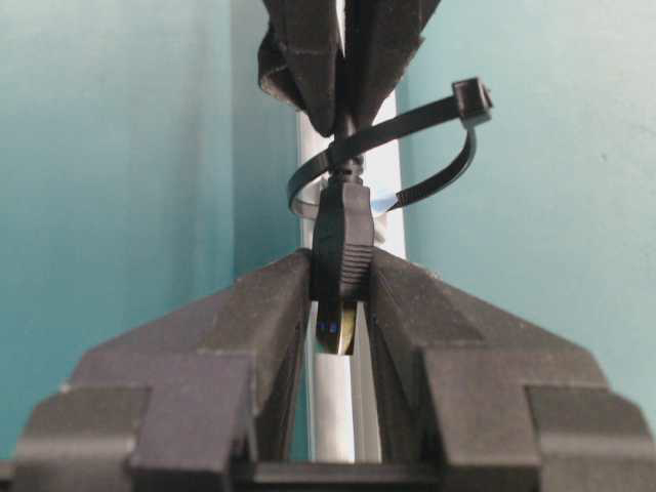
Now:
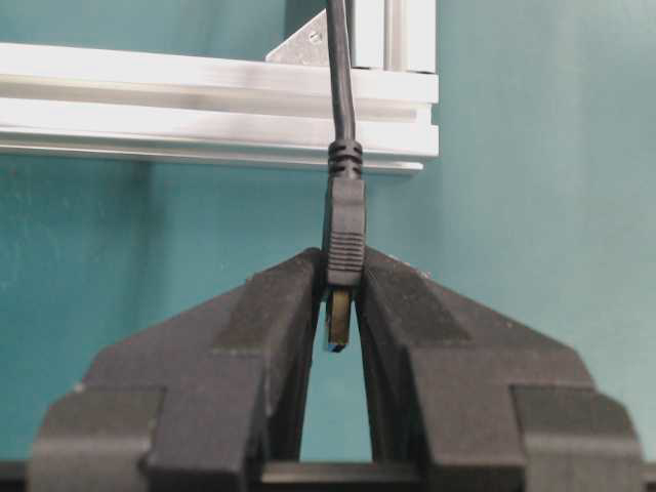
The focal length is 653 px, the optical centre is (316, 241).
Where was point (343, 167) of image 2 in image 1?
moved
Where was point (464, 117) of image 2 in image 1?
out of view
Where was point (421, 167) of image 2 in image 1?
out of view
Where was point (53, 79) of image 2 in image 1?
out of view
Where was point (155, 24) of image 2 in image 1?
out of view
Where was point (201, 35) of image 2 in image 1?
out of view
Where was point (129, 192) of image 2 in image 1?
out of view
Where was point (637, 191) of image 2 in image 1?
out of view
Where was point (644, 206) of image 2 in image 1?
out of view
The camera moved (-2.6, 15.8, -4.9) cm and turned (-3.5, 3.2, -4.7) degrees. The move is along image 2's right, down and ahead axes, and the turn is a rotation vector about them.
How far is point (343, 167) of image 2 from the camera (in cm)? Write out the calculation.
Same point in image 1: it moved, so can't triangulate
Estimated depth ≈ 15.4 cm
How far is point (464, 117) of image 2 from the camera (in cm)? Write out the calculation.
Same point in image 1: out of view, so can't triangulate
Estimated depth ≈ 25.3 cm
